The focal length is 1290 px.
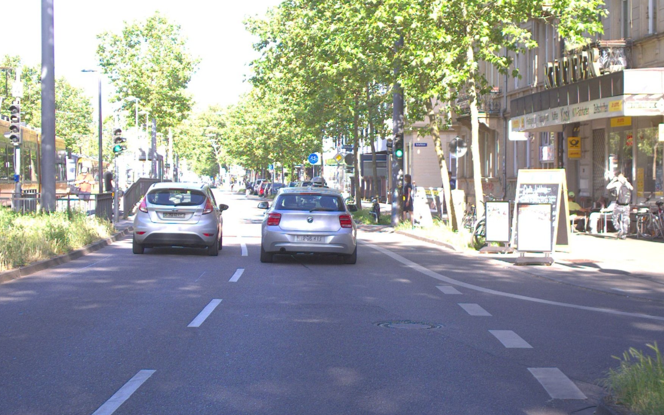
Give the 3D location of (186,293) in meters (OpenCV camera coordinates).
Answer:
(-1.93, 1.14, 17.12)

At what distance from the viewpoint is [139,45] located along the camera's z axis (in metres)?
72.4

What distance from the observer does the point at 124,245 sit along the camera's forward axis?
29115 mm

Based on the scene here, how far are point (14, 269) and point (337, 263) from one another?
740 centimetres

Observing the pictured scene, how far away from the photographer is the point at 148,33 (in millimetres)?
71316

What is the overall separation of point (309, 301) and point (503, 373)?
20.4 feet

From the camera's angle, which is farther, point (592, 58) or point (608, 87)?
point (592, 58)

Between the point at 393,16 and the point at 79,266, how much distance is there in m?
11.5

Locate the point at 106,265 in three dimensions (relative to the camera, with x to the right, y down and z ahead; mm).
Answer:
(-3907, 999, 22351)

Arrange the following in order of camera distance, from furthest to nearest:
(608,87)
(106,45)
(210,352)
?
1. (106,45)
2. (608,87)
3. (210,352)

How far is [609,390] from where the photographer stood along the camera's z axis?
8.67 meters

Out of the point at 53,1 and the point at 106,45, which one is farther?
the point at 106,45

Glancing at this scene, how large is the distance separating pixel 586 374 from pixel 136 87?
62.2 metres

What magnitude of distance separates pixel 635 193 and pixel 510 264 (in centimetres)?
940

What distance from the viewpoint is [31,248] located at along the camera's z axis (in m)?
21.0

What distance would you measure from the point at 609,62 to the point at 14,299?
23.2 metres

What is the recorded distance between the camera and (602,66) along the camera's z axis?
117 feet

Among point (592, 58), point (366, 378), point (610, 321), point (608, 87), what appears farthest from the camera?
point (592, 58)

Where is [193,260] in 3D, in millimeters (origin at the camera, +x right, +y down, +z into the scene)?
(-2607, 993, 24398)

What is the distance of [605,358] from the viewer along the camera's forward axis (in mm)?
11469

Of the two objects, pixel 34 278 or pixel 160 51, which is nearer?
pixel 34 278

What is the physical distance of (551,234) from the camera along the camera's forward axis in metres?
24.2

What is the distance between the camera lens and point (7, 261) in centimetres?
1839
